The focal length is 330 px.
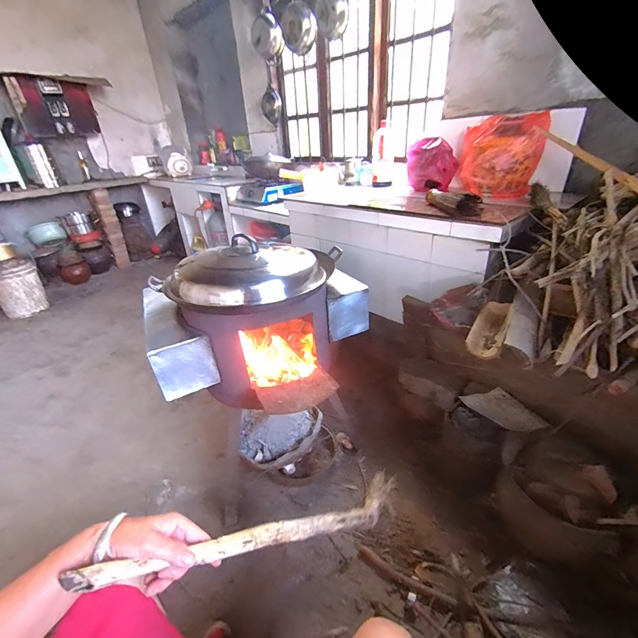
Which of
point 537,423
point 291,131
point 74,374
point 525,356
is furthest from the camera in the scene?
point 291,131

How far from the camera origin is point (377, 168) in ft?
5.82

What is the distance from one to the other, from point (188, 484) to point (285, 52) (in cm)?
239.0

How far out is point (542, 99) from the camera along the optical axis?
122.9cm

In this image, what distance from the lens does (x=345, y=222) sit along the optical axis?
1.46 m

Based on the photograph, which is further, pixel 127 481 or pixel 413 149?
pixel 413 149

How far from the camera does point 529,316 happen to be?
33.56 inches

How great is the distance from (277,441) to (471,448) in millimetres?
611

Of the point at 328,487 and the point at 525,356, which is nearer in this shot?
the point at 525,356

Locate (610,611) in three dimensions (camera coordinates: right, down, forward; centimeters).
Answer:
(62.8, 63.1, 70.8)

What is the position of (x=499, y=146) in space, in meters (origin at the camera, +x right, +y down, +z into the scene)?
(0.662, -0.634, 1.209)

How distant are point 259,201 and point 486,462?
1917mm

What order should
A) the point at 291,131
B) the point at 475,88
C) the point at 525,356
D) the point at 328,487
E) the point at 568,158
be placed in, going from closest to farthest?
the point at 525,356, the point at 328,487, the point at 568,158, the point at 475,88, the point at 291,131

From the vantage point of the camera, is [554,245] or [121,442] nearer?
[554,245]

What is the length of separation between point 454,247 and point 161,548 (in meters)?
1.10

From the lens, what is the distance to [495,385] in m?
1.06

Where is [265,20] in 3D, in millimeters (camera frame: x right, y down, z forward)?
(-327, -1827, 2014)

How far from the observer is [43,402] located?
155.9 centimetres

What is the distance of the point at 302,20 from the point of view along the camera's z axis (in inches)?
71.61

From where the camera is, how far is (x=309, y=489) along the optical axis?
1082 mm

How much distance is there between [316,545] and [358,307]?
2.226 ft

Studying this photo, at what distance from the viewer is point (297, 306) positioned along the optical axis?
29.57 inches

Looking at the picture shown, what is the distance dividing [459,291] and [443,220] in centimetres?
24.9
